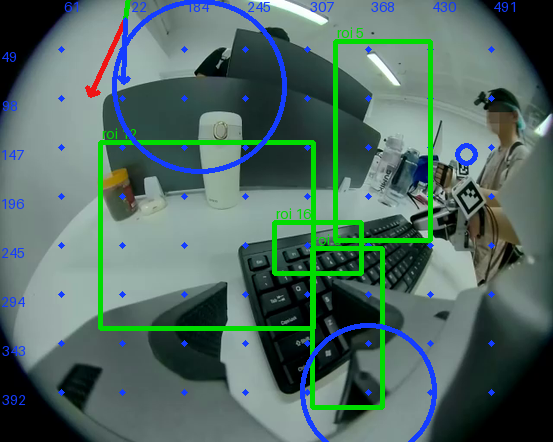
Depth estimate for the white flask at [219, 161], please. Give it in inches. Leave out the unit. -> 7.5
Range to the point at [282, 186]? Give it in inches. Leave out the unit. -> 15.3
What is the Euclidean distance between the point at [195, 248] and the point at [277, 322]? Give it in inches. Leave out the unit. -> 5.8
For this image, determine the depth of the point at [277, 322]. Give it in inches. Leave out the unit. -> 3.5
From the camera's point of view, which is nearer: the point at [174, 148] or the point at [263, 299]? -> point at [263, 299]
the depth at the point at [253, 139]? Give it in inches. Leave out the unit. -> 10.0
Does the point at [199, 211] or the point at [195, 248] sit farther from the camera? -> point at [199, 211]
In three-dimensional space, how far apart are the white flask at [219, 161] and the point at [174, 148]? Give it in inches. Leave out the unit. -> 4.7
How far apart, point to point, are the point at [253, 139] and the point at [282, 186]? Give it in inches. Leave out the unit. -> 6.7
